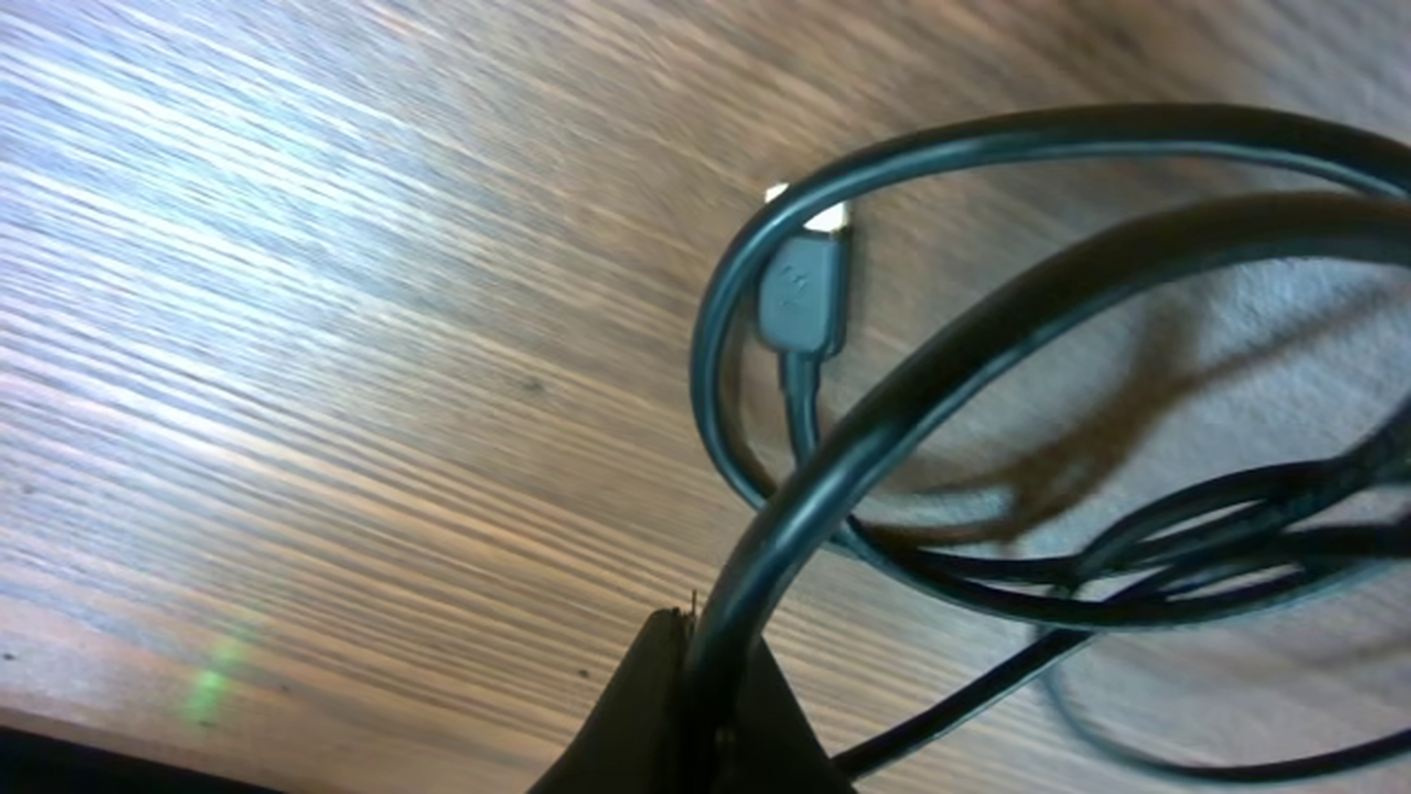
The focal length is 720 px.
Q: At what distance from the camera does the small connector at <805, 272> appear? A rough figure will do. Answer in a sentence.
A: In camera coordinates, the small connector at <805, 272> has a depth of 12cm.
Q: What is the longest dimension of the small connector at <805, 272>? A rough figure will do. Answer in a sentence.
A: The length of the small connector at <805, 272> is about 2cm.
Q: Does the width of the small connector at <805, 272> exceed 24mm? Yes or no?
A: no
